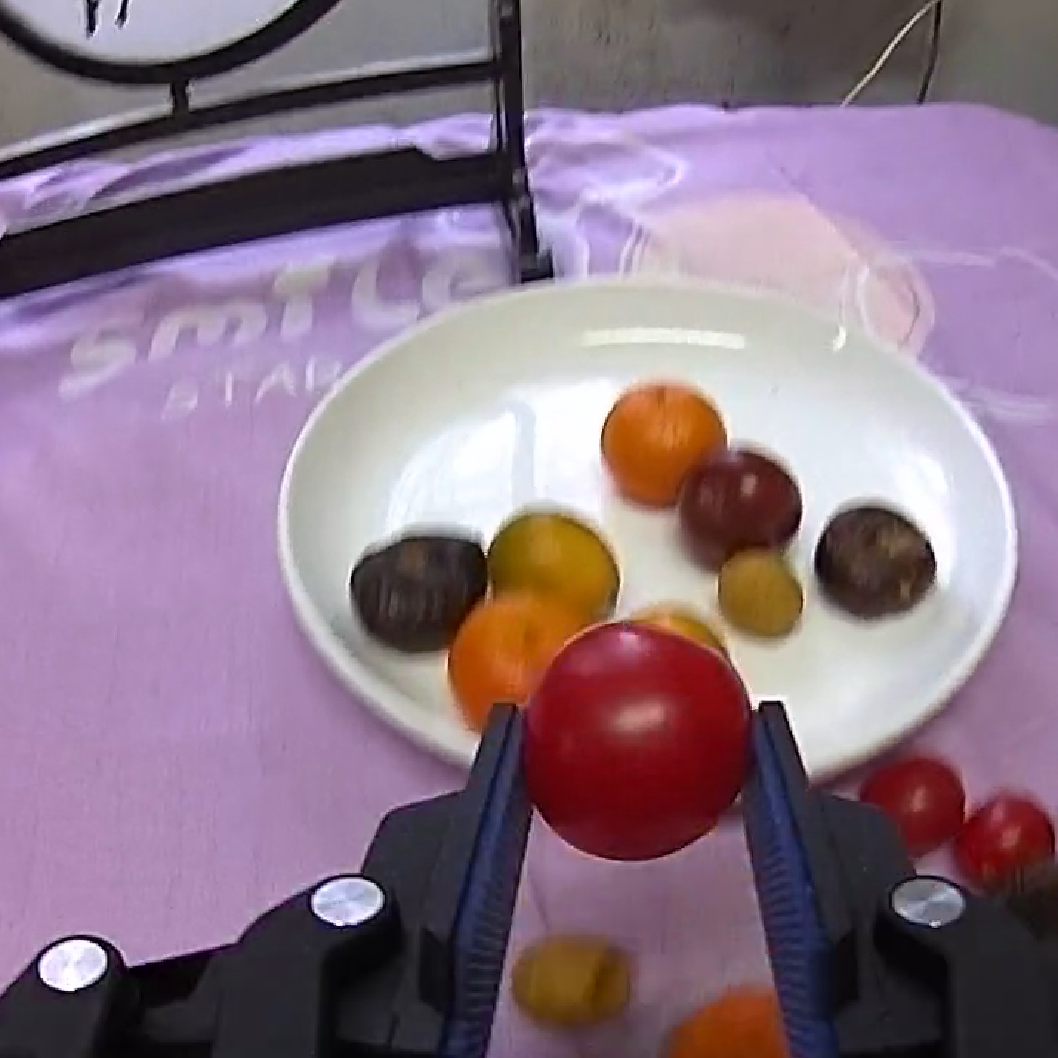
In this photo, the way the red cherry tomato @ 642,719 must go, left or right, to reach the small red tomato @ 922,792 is right.
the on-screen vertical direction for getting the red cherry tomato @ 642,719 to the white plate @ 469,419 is up
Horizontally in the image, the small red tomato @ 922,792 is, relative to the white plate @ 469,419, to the right.
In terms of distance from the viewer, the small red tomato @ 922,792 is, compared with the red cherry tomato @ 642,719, farther.
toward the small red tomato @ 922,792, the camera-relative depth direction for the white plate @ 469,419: closer
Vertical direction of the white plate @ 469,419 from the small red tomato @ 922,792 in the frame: up
